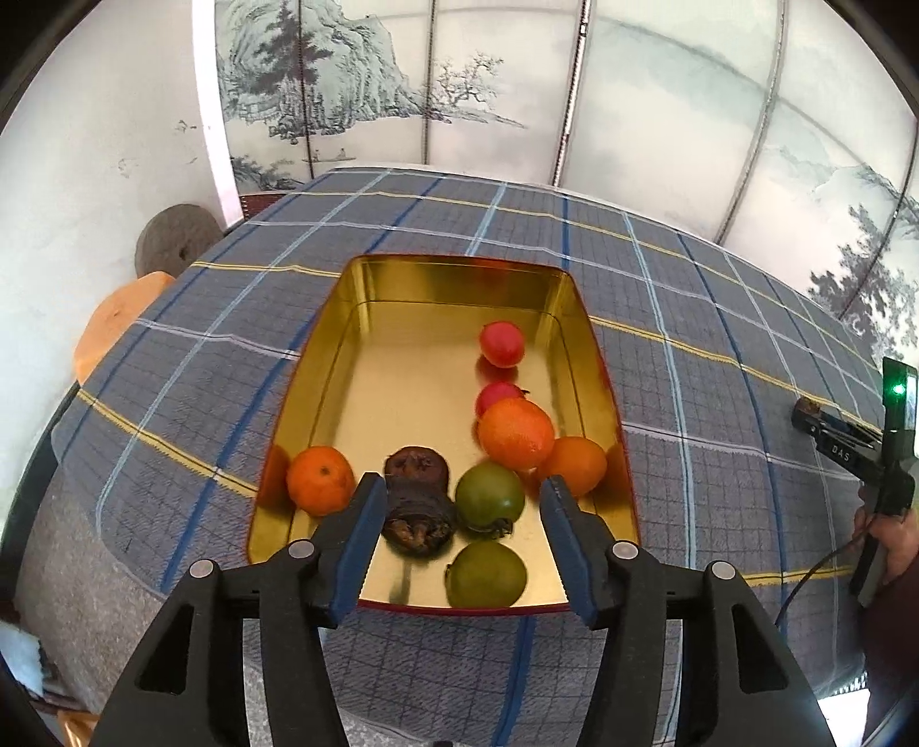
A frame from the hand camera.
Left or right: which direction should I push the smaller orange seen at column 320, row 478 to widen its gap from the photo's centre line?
Left.
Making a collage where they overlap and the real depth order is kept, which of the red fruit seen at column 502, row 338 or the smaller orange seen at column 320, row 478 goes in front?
The smaller orange.
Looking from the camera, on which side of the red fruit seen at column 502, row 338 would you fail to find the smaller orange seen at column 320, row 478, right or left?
Right.
